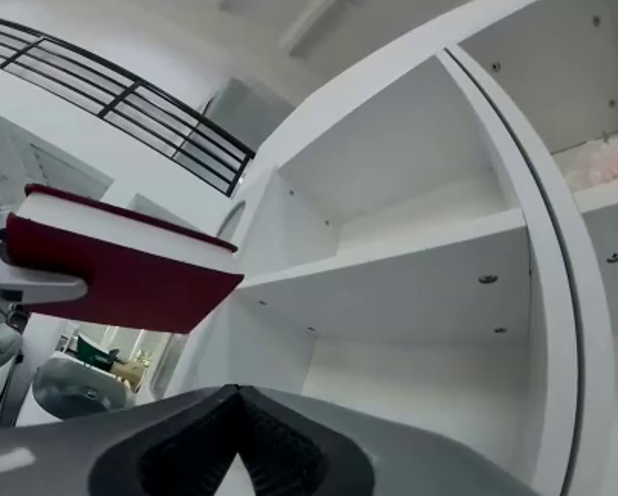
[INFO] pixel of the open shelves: x=422, y=274
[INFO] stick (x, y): Not in frame.
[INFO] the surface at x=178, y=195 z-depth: 170.3 centimeters.
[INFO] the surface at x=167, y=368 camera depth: 40.5 centimeters.
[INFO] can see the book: True.
